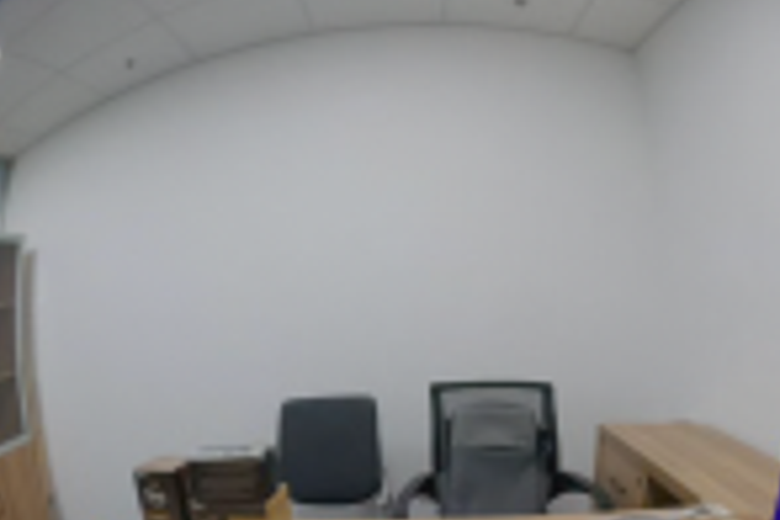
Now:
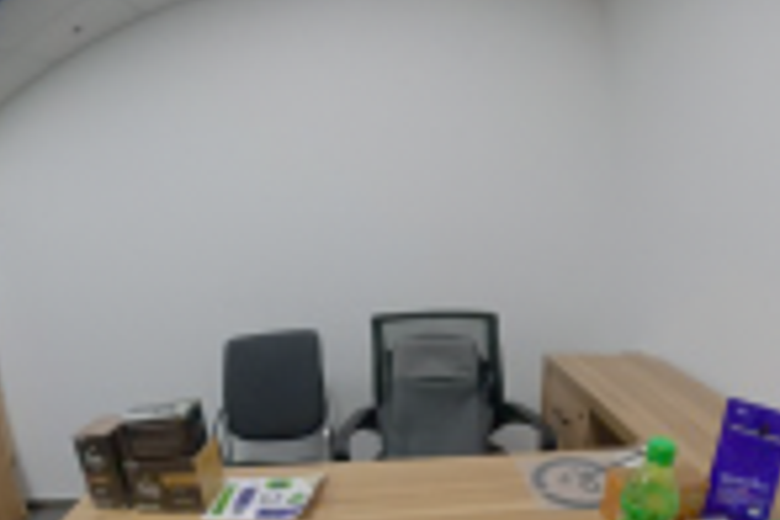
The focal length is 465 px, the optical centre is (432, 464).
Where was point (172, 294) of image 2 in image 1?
[229, 353]
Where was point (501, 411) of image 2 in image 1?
[558, 479]
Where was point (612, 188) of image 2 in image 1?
[658, 257]
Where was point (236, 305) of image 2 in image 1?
[293, 368]
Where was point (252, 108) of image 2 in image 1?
[310, 171]
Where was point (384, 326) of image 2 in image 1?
[442, 394]
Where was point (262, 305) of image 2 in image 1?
[320, 370]
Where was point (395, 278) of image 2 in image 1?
[451, 349]
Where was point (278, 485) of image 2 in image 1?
out of view
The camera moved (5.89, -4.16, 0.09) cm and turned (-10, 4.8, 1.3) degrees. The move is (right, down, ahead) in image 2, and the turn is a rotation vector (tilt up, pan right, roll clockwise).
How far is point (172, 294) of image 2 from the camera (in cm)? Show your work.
In image 1: (229, 353)
Lens distortion: too large to triangulate
Estimated depth: about 161.7 cm
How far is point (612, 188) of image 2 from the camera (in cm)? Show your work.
In image 1: (658, 257)
Lens distortion: too large to triangulate
Estimated depth: about 155.8 cm
